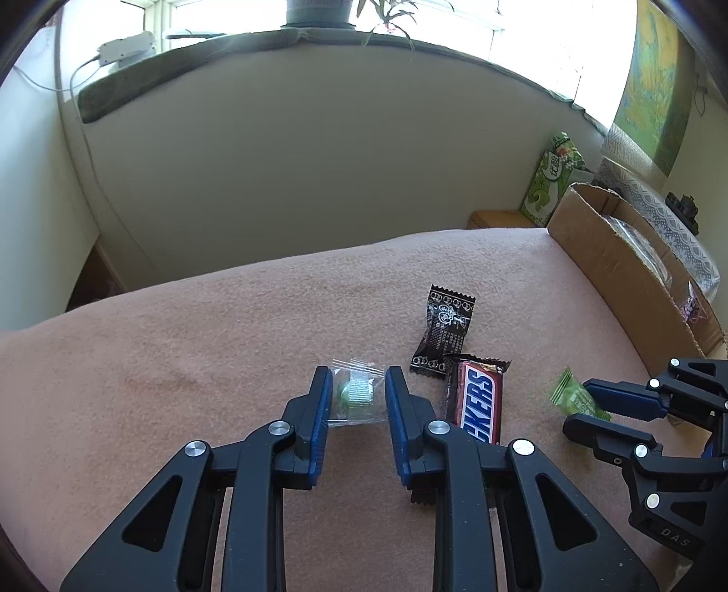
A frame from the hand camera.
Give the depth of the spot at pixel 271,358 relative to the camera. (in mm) 137
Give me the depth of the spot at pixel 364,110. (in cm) 44
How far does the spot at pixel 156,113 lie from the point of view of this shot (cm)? 30
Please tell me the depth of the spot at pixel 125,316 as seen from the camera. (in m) 0.14
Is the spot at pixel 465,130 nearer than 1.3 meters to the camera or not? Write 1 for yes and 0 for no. 1
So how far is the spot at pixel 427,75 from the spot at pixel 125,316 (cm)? 60
